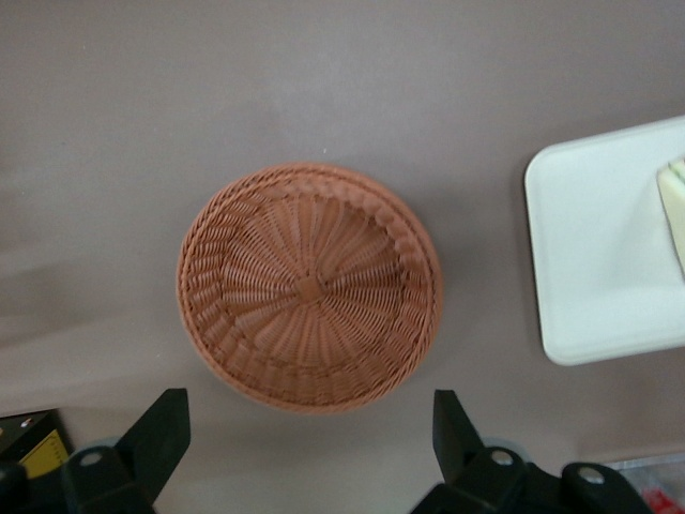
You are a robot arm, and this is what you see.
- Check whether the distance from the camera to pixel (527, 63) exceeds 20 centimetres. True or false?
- True
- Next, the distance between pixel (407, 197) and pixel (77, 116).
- Looks like 38.6 centimetres.
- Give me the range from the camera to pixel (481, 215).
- The camera is 47.8 centimetres from pixel (481, 215).
